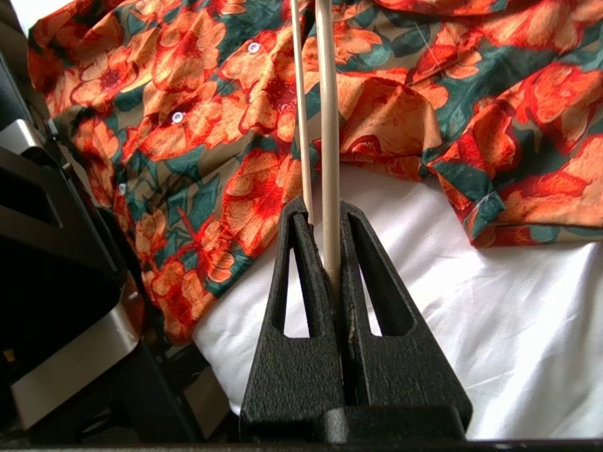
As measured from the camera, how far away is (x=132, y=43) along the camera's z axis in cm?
48.0

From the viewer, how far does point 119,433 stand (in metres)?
0.387

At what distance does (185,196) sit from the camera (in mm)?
412

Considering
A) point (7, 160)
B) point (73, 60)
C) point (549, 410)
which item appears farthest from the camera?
point (73, 60)

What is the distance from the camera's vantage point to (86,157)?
515 mm

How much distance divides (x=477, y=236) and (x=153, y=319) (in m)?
0.340

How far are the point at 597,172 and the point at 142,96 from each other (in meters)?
0.433

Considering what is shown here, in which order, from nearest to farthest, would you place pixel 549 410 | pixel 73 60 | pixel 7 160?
pixel 549 410, pixel 7 160, pixel 73 60

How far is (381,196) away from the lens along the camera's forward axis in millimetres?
345

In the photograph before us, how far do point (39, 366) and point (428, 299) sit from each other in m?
0.399

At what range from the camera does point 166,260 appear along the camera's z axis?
417mm

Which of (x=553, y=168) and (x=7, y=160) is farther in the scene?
(x=7, y=160)

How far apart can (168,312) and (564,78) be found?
41.2 centimetres

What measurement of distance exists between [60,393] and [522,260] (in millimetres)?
445

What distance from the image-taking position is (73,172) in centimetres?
54.9

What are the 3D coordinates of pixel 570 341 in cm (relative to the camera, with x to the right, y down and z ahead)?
(18.3, 7.9, 27.6)

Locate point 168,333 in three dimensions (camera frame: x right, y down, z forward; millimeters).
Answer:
(-145, 117, 432)

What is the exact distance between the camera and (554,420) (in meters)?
0.269

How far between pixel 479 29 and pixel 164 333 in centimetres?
42.6

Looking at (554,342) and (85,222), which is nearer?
(554,342)

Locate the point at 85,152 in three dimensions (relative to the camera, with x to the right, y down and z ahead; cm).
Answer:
(-27.4, -9.4, 50.1)

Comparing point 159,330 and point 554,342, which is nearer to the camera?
point 554,342

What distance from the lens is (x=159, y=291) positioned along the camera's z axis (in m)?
0.426
